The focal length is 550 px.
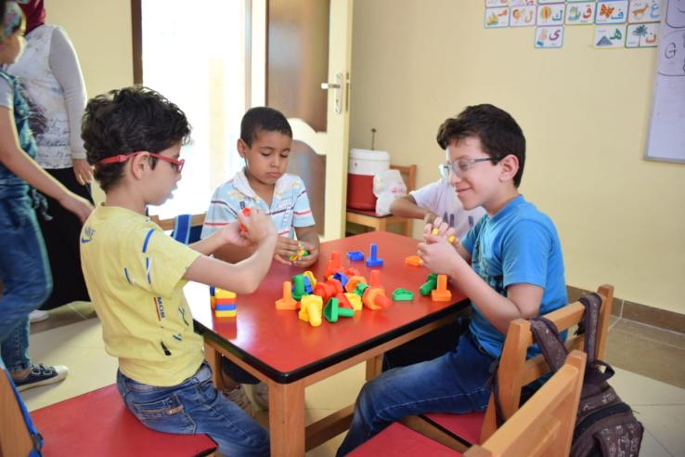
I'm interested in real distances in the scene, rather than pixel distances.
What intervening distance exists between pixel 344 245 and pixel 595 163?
197cm

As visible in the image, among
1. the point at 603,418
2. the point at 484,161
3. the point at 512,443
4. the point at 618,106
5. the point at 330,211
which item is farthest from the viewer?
the point at 330,211

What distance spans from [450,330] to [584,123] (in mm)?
1979

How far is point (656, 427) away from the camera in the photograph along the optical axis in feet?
7.10

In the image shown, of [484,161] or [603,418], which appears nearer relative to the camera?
[603,418]

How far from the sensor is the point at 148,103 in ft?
3.92

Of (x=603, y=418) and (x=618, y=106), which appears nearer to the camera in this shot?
(x=603, y=418)

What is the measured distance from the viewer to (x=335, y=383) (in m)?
2.40

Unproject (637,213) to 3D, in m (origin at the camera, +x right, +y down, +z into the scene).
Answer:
(1.65, -0.09, 3.10)

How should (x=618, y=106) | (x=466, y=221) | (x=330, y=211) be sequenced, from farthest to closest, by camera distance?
(x=330, y=211)
(x=618, y=106)
(x=466, y=221)

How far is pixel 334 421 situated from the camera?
6.07 feet

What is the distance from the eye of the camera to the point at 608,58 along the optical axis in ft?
10.2

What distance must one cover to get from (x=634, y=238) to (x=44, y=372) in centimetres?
306

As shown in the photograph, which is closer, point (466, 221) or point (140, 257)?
point (140, 257)

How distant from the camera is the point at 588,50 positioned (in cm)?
316

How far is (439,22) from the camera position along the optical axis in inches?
151

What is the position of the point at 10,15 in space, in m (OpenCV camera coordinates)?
(-0.83, -0.53, 1.38)

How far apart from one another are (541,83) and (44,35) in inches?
106

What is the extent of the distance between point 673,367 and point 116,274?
2.62m

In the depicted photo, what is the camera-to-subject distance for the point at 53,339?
8.93ft

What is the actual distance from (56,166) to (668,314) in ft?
10.8

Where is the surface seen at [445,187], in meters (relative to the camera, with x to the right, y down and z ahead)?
(0.45, -0.18, 2.45)

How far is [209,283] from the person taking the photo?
1.13 meters
